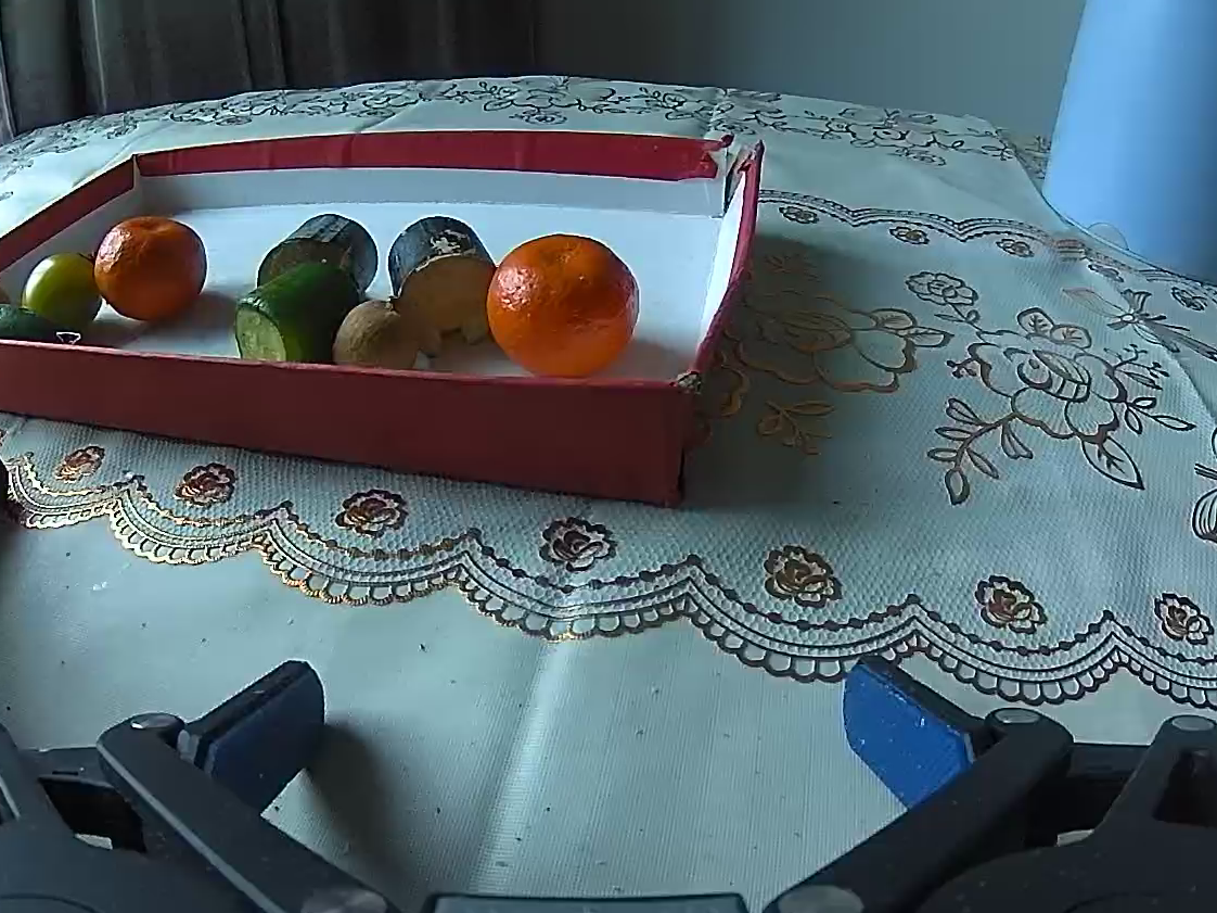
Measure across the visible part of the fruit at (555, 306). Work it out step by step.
Physical span: about 4.3 cm
Edge pixels: (487, 306), (638, 306)
Span in pixels = 638 - 487 = 151 px
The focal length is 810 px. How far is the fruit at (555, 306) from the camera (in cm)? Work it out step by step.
Distance = focal length * physical span / span in pixels = 810 * 4.3 / 151 = 23.1 cm
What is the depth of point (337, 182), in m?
0.36
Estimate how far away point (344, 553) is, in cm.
18.8
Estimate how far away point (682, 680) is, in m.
0.16
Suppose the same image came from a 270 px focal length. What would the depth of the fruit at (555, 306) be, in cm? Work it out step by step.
Distance = focal length * physical span / span in pixels = 270 * 4.3 / 151 = 7.7 cm
